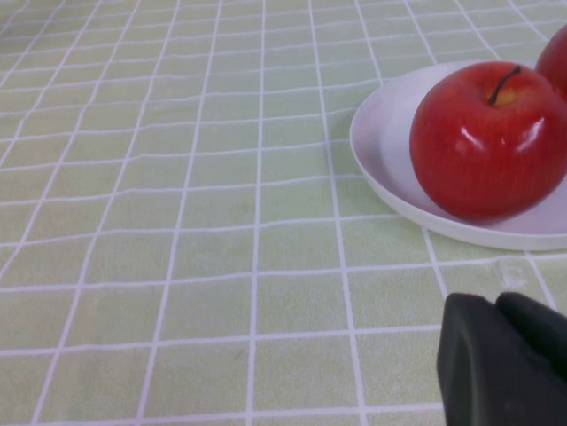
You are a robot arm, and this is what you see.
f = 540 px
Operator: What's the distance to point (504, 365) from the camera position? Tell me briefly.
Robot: Point (504, 365) has a depth from the camera of 3.1 inches.
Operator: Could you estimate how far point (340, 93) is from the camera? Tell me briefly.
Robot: The camera is separated from point (340, 93) by 16.8 inches.
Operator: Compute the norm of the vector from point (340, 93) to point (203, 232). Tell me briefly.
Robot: The distance from point (340, 93) to point (203, 232) is 7.0 inches.
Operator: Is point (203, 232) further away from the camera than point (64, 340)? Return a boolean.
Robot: True
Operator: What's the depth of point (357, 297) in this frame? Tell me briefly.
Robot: The depth of point (357, 297) is 10.8 inches.
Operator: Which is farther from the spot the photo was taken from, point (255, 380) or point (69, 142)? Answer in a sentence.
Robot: Of point (255, 380) and point (69, 142), the one with the larger depth is point (69, 142).
